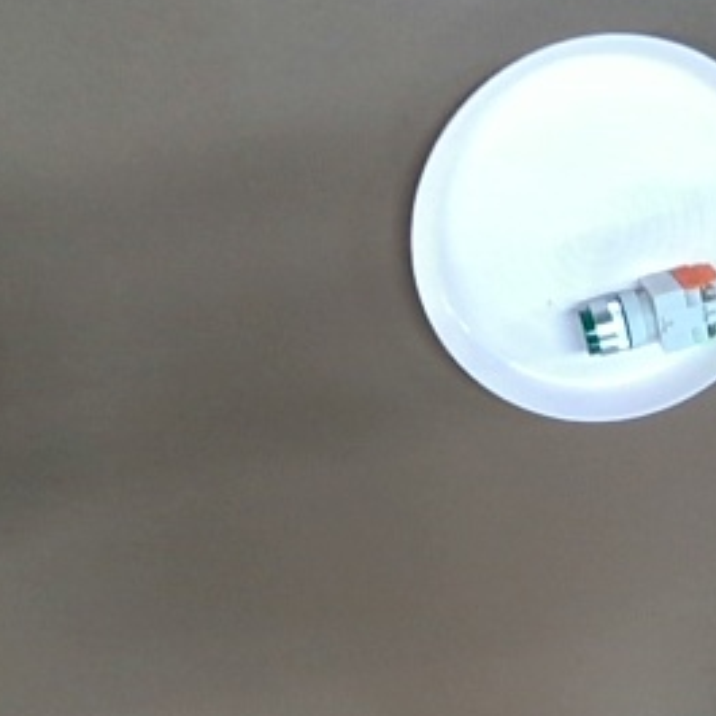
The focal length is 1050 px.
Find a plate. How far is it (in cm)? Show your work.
Position in the image: (614, 160)
Opposite edges: (605, 36), (605, 420)
Apparent size = 420 - 36 = 384 px
True size: about 18.3 cm
Distance from the camera = focal length * true size / apparent size = 1050 * 18.3 / 384 = 50.0 cm
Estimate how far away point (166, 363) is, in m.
0.536
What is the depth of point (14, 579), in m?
0.583
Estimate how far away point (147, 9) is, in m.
0.473
